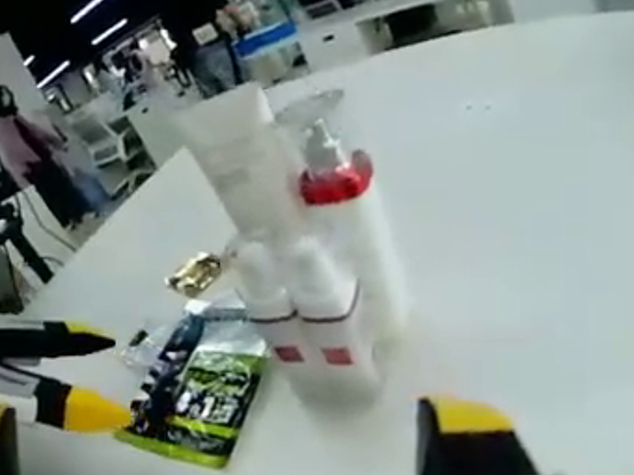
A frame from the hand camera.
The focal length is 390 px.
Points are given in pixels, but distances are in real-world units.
(1) how far is it the spot at pixel (159, 205) to the spot at pixel (230, 429)
Solution: 50.6 centimeters.
(2) how far is it the spot at pixel (455, 21) to the spot at pixel (329, 317)
Solution: 327.7 centimeters.
(3) how far is it the spot at pixel (431, 371) to the spot at pixel (263, 108)
Solution: 18.6 centimeters.
(4) Compute the depth of the spot at pixel (431, 371) in camera coordinates.
Solution: 23.3 centimeters.
(5) depth from camera for the spot at pixel (263, 108)
Solution: 19.7 centimeters.
